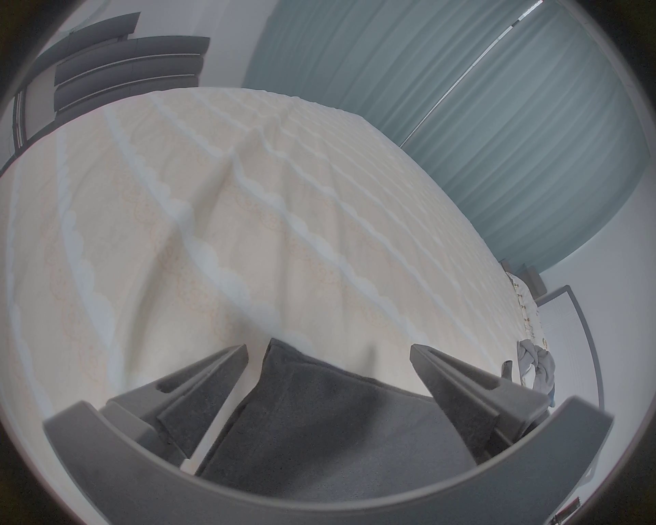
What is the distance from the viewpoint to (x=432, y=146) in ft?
3.344

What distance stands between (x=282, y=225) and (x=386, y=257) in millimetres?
121

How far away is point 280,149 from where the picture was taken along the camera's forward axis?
20.9cm

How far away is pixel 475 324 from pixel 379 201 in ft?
0.901

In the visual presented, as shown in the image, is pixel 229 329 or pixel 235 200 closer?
pixel 229 329

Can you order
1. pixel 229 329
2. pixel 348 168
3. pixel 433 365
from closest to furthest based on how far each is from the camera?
pixel 433 365
pixel 229 329
pixel 348 168

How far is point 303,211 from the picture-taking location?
0.544 feet

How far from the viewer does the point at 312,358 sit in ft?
0.336

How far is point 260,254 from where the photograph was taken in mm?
120

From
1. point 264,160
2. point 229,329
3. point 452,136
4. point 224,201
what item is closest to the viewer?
point 229,329

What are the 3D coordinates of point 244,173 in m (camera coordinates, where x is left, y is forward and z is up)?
(0.081, 0.153, 0.087)

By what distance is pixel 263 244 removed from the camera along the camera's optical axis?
126 mm

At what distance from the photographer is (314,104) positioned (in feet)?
1.622

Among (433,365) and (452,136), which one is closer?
(433,365)

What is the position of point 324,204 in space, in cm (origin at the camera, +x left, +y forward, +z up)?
(0.2, 18.8, 6.3)

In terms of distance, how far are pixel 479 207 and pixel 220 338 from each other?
167.0 cm

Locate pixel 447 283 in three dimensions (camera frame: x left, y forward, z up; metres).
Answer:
(-0.196, 0.254, -0.034)

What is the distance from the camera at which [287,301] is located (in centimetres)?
11.4

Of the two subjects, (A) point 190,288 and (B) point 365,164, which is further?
(B) point 365,164

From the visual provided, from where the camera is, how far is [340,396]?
9.3cm

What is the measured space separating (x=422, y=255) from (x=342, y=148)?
0.857ft

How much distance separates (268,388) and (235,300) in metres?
0.053

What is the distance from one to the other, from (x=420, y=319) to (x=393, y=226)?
0.445 ft
